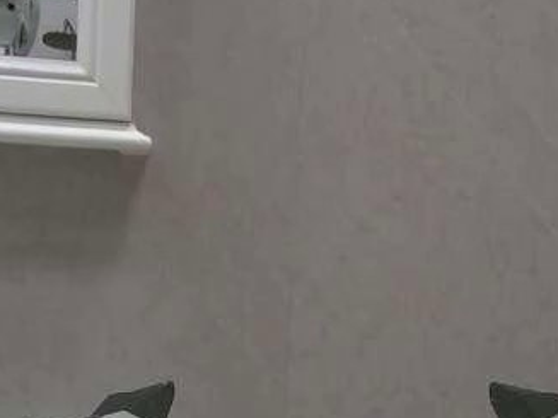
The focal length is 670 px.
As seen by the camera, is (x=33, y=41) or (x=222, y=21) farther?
(x=222, y=21)

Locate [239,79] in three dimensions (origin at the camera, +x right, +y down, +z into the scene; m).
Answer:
(-0.043, -0.143, 0.747)

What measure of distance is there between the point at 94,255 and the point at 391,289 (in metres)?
0.341

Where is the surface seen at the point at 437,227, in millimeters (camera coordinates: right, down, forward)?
(191, 23, 798)

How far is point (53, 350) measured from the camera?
2.345 ft

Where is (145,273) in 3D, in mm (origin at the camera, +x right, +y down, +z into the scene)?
(-145, 71, 732)

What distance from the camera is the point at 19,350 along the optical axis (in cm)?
70.8

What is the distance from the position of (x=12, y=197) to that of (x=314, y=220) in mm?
325

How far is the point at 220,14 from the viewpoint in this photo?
741 mm

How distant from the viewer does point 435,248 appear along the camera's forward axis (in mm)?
798

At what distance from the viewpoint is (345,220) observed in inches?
30.54

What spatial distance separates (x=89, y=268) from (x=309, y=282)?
0.244 m

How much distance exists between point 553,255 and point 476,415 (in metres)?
0.224

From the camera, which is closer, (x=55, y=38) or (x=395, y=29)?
(x=55, y=38)

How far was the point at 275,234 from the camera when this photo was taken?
76.0 cm

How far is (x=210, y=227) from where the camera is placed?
74.6 cm

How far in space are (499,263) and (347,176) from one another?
0.732 feet

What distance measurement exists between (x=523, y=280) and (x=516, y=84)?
0.794 feet

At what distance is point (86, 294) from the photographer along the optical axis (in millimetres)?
720

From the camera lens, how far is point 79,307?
2.359ft

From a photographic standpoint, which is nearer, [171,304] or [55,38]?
[55,38]
